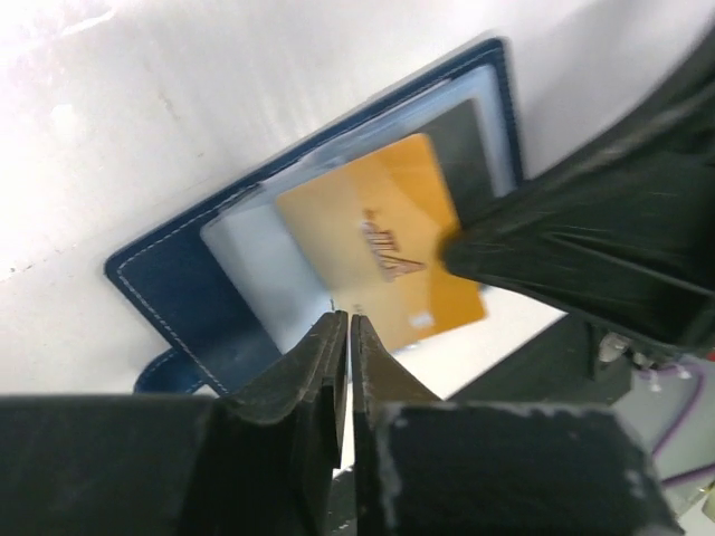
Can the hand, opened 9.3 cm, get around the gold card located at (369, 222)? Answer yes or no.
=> yes
